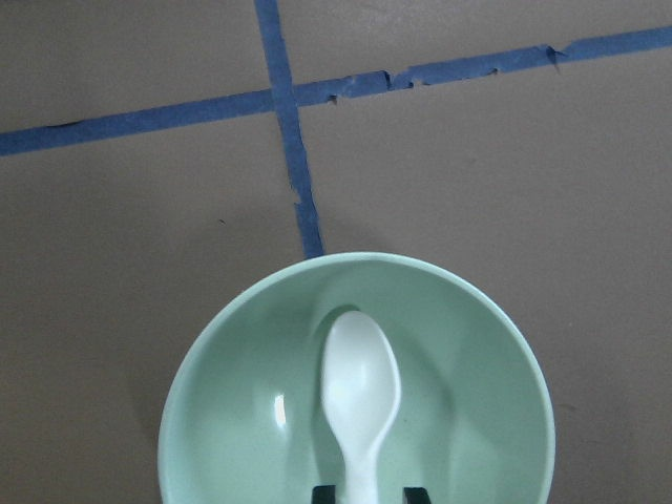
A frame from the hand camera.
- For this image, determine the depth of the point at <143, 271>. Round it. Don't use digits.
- twenty-one centimetres
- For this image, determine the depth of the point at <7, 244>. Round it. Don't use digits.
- twenty-one centimetres
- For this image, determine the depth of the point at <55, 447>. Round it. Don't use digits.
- twenty-one centimetres
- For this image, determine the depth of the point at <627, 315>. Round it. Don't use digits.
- twenty-three centimetres
